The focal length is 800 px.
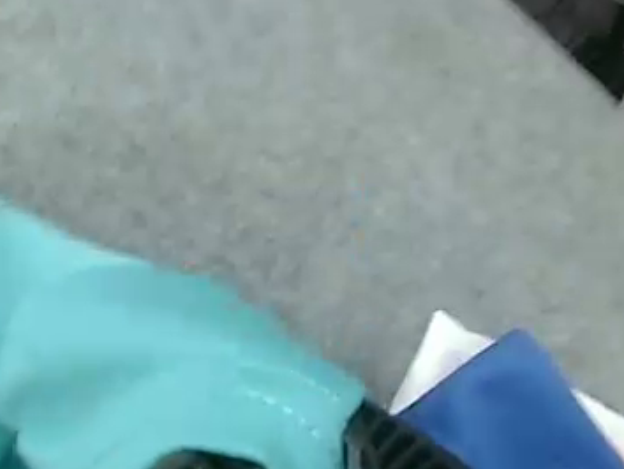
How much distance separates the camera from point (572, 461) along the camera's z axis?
0.34 meters

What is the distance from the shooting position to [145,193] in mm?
364

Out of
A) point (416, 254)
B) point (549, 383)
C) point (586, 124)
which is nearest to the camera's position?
point (549, 383)

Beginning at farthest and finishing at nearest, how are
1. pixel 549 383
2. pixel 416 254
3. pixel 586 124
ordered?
pixel 586 124 > pixel 416 254 > pixel 549 383

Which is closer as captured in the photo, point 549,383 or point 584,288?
point 549,383

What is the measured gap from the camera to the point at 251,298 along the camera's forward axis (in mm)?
365

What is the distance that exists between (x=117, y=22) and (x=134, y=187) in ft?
0.26

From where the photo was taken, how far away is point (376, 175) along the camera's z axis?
407 millimetres

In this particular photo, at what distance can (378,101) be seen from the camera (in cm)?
42.0

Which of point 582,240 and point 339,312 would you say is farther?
point 582,240

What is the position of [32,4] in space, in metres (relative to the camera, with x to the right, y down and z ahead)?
(-0.123, -0.101, 0.374)

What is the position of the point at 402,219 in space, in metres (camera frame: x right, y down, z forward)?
(0.046, -0.008, 0.404)

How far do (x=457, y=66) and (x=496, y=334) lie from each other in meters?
0.15

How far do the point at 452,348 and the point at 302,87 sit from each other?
0.15 m

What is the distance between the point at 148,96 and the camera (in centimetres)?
37.9

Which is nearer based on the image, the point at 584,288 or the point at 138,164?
the point at 138,164

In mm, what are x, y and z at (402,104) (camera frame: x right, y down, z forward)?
(48, -68, 424)

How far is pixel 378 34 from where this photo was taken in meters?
0.43

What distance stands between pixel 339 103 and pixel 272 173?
5.5cm

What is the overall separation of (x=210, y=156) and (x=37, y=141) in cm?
7.4

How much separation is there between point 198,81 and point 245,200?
0.199 feet

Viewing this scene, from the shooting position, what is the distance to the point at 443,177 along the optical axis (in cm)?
42.0

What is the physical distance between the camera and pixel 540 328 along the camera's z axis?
41.3cm
